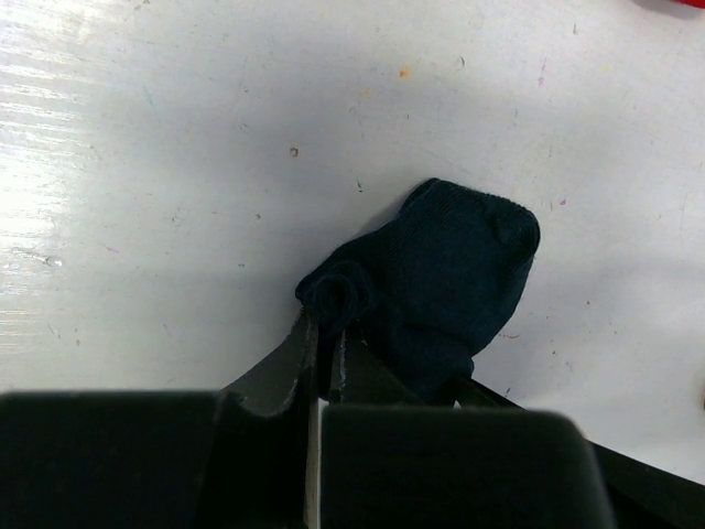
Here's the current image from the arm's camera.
The side offset from the fingertips to the navy fabric sock near 432,283 works out to 4 cm right.
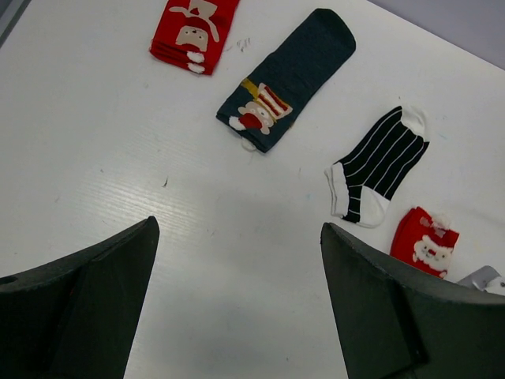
The side offset from the fingertips to the navy fabric sock near 265,106 works out to 2 cm right.
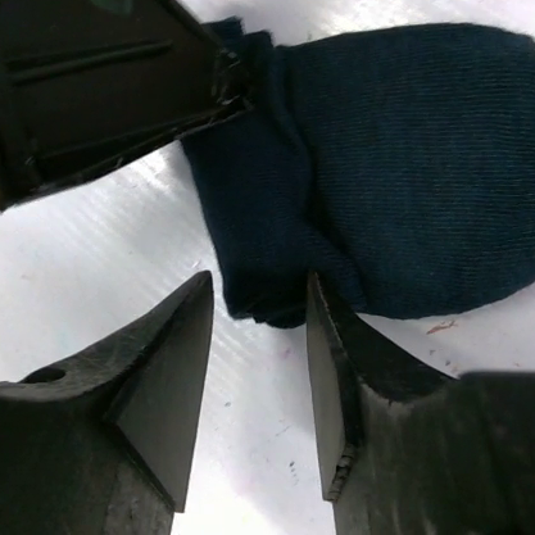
The side offset from the fingertips to the navy fabric sock near 421,166 works out to 5 cm right.
